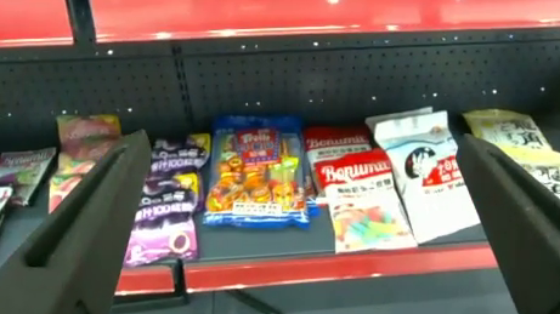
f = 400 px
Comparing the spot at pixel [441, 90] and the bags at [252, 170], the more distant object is the spot at pixel [441, 90].
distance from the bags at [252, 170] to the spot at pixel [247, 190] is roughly 4.2 cm
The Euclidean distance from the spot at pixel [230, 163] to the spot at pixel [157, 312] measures 47.0 cm.
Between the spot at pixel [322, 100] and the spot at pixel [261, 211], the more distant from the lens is the spot at pixel [322, 100].
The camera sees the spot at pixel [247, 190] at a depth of 63.4 cm.
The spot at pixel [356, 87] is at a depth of 73.7 cm.
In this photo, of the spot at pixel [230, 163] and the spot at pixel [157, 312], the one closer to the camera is the spot at pixel [230, 163].
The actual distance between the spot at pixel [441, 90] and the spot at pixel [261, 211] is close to 42.0 cm.
